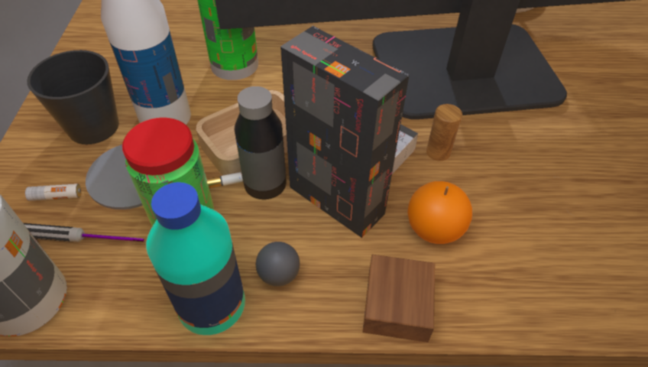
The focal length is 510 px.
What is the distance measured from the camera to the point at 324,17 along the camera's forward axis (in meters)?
0.57

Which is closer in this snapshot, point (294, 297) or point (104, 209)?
point (294, 297)

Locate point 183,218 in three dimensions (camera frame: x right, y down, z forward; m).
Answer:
(-0.091, 0.023, 0.329)

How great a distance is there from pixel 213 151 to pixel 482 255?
28.9cm

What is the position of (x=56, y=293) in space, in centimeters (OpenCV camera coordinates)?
(-22.8, 9.3, 43.2)

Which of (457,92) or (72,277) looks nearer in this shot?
(72,277)

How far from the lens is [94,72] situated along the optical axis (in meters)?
0.57

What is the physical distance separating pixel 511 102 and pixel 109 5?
0.45 m

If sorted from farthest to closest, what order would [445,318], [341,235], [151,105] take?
[151,105] > [341,235] > [445,318]

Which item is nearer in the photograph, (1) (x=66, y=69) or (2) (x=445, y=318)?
(2) (x=445, y=318)

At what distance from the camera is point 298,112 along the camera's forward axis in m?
0.44

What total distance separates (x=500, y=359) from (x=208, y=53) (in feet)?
1.55

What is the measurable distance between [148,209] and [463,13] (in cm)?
40.3

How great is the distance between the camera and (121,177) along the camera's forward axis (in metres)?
0.54

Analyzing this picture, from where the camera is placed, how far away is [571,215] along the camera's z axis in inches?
20.30

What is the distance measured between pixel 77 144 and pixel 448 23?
0.52 meters

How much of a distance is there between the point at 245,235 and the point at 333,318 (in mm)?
121

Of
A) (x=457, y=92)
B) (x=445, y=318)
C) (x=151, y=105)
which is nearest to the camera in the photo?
(x=445, y=318)

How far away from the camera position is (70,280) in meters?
0.46

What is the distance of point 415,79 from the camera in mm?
635

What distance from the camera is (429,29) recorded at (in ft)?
2.31

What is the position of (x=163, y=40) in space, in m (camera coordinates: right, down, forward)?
(-0.160, -0.142, 0.505)

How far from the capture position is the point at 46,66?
54.5cm
